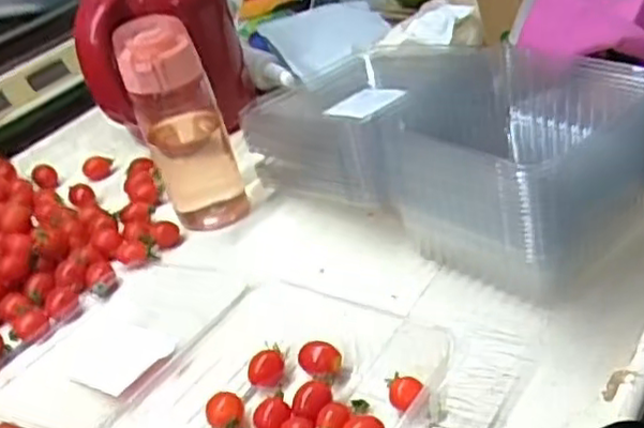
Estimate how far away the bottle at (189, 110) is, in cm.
65.9
